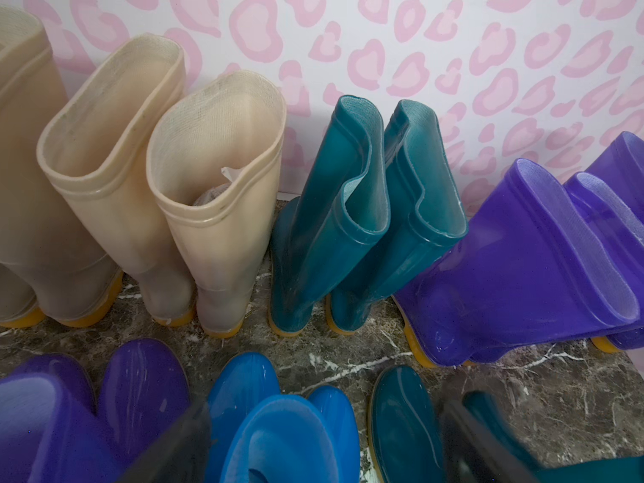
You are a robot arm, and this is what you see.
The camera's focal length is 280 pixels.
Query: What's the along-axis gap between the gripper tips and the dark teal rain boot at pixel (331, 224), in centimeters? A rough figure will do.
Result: ~13 cm
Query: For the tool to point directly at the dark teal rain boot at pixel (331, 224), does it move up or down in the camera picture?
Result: up
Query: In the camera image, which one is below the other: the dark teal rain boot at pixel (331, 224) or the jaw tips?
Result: the jaw tips
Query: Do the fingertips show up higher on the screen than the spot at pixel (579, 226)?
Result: no
